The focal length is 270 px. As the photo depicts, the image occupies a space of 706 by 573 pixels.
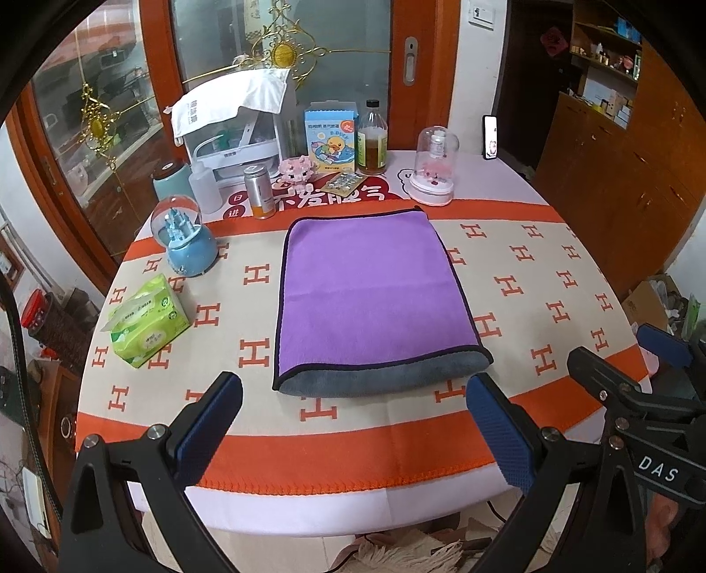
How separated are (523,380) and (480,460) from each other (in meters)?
0.137

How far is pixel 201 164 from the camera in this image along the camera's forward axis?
1.633 ft

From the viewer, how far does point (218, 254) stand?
485mm

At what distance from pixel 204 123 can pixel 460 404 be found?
0.735m

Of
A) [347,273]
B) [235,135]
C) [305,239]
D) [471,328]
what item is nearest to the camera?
[471,328]

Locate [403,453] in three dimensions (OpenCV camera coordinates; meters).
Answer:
(0.063, 0.186, 0.284)

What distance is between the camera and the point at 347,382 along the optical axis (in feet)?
1.072

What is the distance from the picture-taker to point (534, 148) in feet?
7.047

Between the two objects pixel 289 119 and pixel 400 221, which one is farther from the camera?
pixel 289 119

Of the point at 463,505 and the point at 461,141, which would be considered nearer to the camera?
the point at 463,505

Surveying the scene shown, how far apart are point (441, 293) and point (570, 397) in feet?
0.933

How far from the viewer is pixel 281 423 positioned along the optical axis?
1.009ft

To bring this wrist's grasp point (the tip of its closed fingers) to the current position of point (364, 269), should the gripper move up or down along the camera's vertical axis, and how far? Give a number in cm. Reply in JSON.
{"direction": "up", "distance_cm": 8.3}

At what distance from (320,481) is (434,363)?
0.206m

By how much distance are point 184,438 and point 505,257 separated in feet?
1.831

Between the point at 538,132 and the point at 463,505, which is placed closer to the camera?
the point at 463,505

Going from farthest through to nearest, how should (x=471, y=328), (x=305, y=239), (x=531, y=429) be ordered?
(x=305, y=239) → (x=471, y=328) → (x=531, y=429)

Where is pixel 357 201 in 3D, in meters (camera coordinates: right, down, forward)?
(0.013, -0.218, 0.580)

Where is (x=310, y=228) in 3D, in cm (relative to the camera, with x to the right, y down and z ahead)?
(-7.8, -13.4, 50.5)

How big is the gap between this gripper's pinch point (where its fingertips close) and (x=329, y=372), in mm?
210

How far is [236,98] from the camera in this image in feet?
1.438

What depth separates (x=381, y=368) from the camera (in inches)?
13.49

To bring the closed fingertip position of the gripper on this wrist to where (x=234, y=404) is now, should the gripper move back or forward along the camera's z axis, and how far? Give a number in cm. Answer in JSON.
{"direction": "back", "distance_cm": 3.1}

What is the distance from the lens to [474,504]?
237mm

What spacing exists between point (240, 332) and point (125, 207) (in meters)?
1.448

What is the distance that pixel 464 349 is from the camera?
0.342m

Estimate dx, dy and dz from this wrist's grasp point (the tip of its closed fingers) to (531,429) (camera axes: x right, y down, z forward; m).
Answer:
(0.059, 0.008, -0.064)
